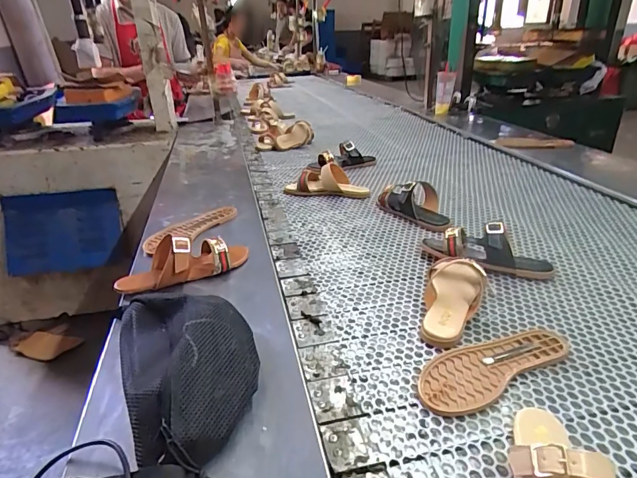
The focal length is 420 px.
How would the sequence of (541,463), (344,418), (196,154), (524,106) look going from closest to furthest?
(541,463), (344,418), (196,154), (524,106)

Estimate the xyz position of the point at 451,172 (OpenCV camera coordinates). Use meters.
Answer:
(0.401, -0.200, 1.273)

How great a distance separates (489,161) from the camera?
1335mm

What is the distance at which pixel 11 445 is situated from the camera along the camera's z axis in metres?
1.324

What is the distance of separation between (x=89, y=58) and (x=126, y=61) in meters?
0.830

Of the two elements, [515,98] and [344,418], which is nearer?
[344,418]

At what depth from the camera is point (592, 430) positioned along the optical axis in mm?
455

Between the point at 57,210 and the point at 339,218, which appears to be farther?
the point at 57,210

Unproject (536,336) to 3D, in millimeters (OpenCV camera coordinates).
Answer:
(297, 133, 577)

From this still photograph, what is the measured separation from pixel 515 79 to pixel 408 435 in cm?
193.0

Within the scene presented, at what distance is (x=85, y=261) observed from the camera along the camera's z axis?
5.488 feet

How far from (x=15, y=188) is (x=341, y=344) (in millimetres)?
1583

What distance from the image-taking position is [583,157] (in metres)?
1.336

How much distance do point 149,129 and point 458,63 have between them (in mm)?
1452

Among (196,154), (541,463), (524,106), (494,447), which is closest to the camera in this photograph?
(541,463)

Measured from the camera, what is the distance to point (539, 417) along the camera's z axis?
454mm

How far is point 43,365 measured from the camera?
163.7cm

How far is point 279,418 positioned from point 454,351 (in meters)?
0.252

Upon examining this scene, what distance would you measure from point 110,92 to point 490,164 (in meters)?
1.436

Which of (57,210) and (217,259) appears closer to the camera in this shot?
(217,259)

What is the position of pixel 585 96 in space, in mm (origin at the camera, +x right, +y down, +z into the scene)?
(1301, -696, 2066)

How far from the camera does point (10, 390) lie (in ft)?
5.031

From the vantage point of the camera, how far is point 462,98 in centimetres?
203.5
